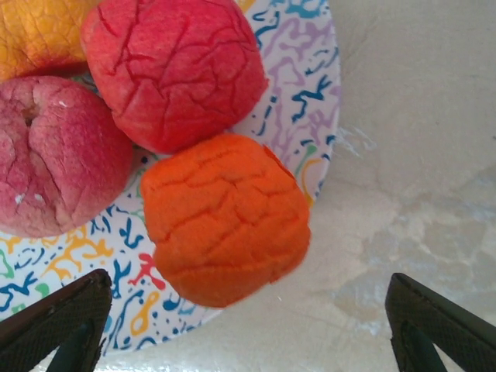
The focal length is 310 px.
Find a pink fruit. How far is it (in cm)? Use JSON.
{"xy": [54, 155], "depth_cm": 9.9}
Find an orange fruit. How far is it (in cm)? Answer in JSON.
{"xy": [225, 222], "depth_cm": 9.1}
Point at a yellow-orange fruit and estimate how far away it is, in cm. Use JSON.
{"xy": [36, 36], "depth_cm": 10.7}
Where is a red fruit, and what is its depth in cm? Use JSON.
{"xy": [175, 69], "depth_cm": 9.4}
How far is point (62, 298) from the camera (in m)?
0.073
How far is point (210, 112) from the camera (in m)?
0.106
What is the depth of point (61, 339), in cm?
7.2
